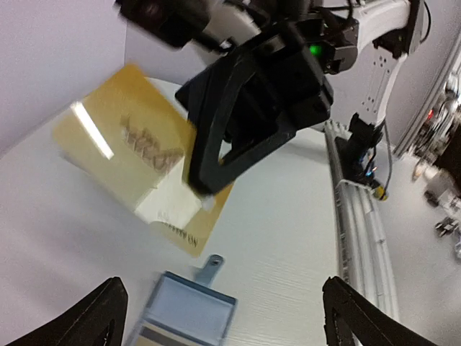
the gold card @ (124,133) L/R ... Left
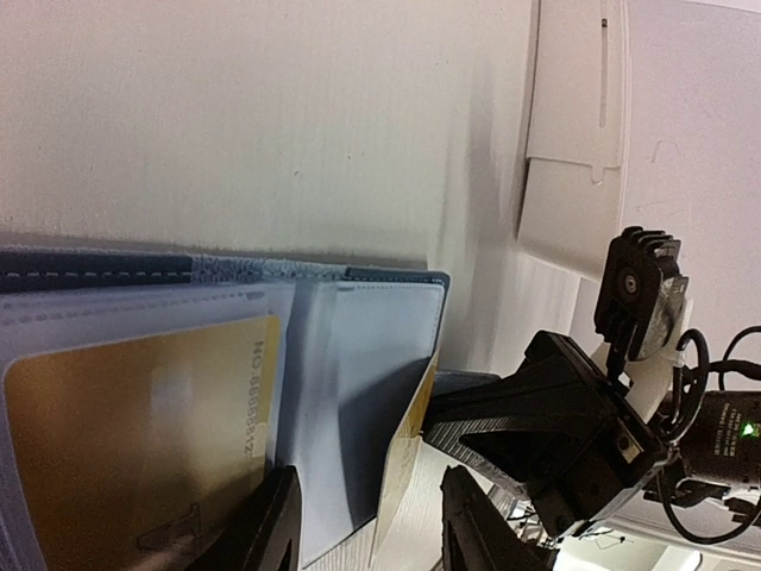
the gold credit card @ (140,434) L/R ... Left
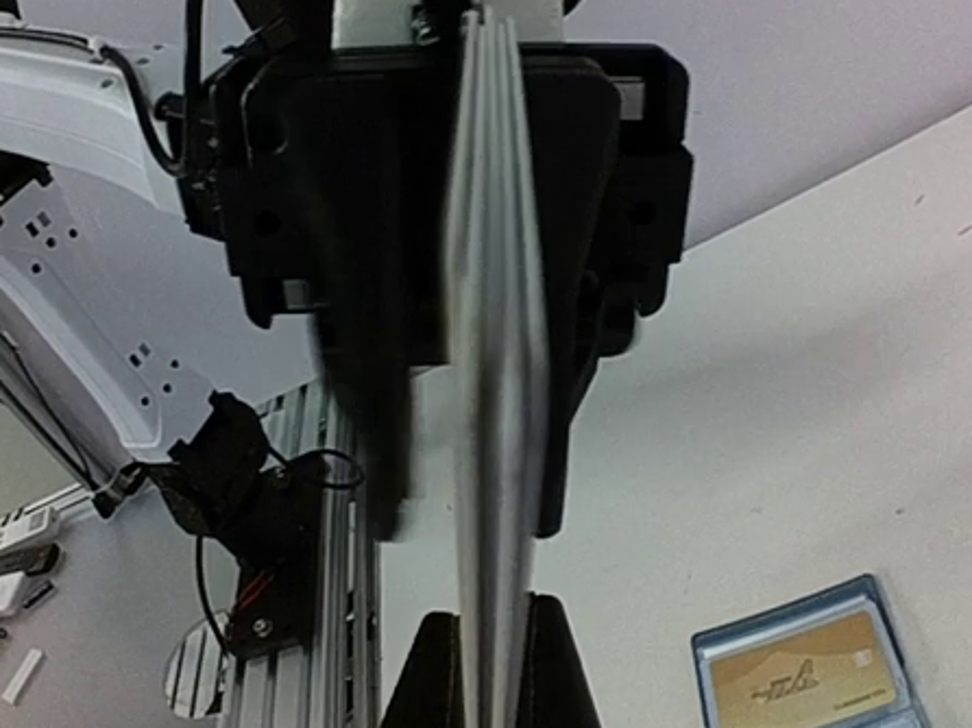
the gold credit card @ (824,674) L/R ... Right
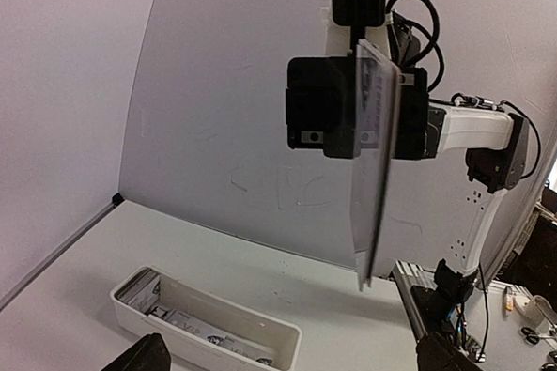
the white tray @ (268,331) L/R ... Left
